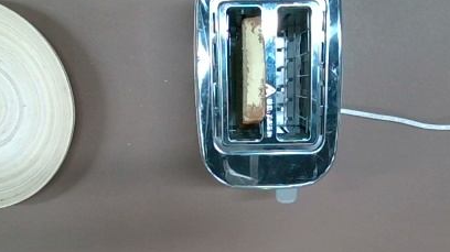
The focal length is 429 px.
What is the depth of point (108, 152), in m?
0.65
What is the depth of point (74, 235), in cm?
67.3
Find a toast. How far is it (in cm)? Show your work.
Location: (251, 76)
Edges: (253, 18), (253, 123)
Size in pixels = 123 − 18 = 105 px
Real size ≈ 10.9 cm
Depth = focal length × real size / size in pixels = 429 × 10.9 / 105 = 44.5 cm
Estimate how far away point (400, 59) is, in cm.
62.2
